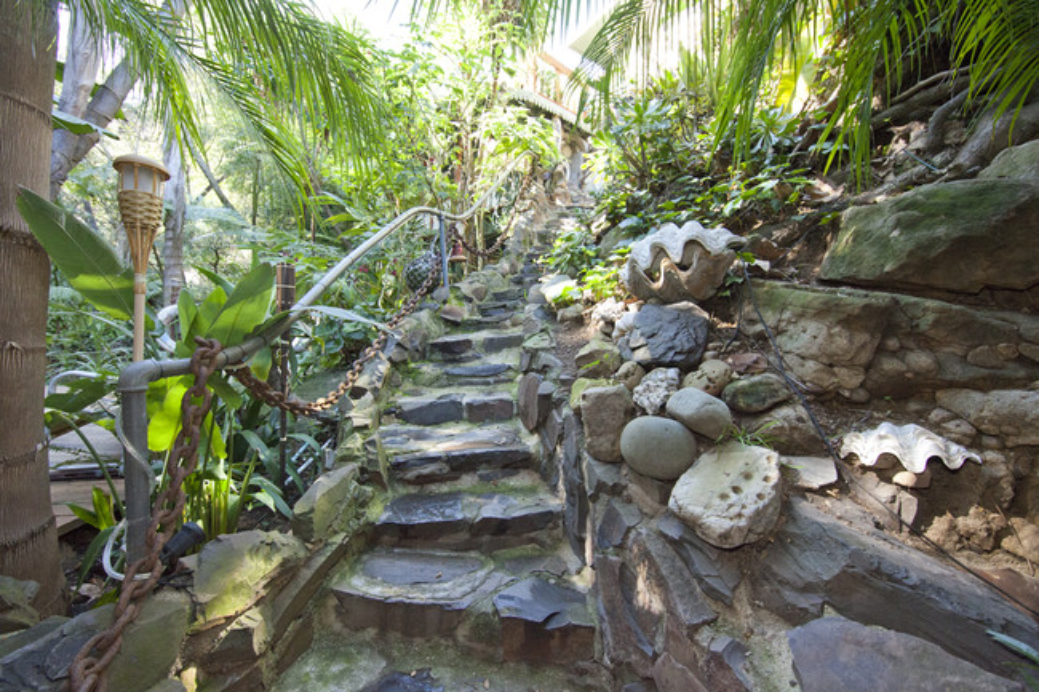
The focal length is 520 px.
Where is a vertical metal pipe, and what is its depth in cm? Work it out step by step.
Position in the image: (136, 467)
Edges: (135, 384), (138, 558)
Span in pixels = √((138 - 135)² + (558 - 384)²) = 174 px
Real span ≈ 42.4 cm
Depth = focal length · real span / span in pixels = 520 · 42.4 / 174 = 126.7 cm
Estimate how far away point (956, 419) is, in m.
1.692
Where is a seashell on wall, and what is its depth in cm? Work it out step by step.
Position in the image: (905, 448)
Edges: (843, 441), (980, 459)
Span in pixels = √((980 - 843)² + (459 - 441)²) = 138 px
Real span ≈ 43.6 cm
Depth = focal length · real span / span in pixels = 520 · 43.6 / 138 = 164.3 cm
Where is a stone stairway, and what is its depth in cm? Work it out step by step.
Position in the image: (469, 505)
Edges: (456, 288), (481, 656)
Span in pixels = √((481 - 456)² + (656 - 288)²) = 369 px
Real span ≈ 166.6 cm
Depth = focal length · real span / span in pixels = 520 · 166.6 / 369 = 234.8 cm
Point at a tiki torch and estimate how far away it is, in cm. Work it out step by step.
Position in the image: (139, 224)
Edges: (138, 360), (139, 157)
Span in pixels = √((139 - 138)² + (360 - 157)²) = 203 px
Real span ≈ 54.0 cm
Depth = focal length · real span / span in pixels = 520 · 54.0 / 203 = 138.3 cm
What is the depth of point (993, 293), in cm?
181.1
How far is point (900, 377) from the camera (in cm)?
182.1
